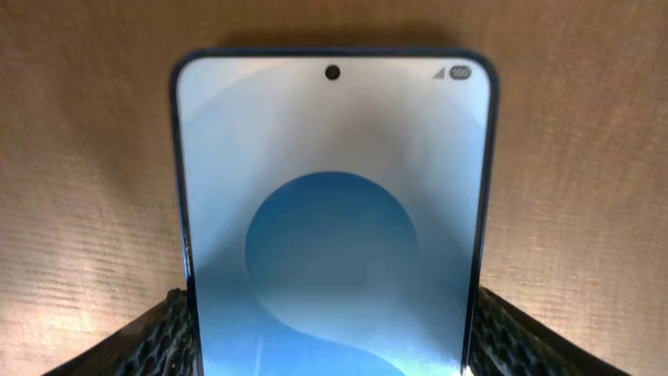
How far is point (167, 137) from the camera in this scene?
91 mm

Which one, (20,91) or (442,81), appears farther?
(20,91)

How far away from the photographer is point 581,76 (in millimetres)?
85

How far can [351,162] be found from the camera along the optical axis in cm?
7.3

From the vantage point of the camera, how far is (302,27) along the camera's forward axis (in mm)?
84

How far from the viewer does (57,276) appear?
100 mm

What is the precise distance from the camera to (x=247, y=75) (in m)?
0.07

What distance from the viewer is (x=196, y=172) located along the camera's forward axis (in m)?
0.07

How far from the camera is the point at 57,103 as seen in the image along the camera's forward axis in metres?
0.09

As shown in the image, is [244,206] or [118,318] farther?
[118,318]

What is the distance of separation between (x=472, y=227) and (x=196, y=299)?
6.8 centimetres

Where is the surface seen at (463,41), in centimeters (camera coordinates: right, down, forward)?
(3.2, -3.6, 8.3)

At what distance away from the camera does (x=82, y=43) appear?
0.09 metres

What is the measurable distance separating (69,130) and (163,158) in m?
0.03

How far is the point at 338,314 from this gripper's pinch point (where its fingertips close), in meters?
0.01

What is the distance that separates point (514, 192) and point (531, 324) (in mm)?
35

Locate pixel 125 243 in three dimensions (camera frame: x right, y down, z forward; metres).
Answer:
(-0.060, 0.016, 0.097)

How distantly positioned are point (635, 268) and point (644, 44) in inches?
2.39

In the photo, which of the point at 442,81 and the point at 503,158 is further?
the point at 503,158

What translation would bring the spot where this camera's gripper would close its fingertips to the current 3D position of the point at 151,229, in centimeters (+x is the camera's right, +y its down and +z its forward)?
(-5.1, -2.2, 0.1)

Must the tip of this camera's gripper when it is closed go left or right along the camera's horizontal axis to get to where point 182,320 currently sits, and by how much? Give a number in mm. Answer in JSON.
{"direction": "left", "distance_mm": 37}

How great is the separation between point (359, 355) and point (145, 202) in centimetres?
7.1

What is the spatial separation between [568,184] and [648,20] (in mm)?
43

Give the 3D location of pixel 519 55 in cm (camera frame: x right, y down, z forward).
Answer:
(4.6, -3.3, 8.4)
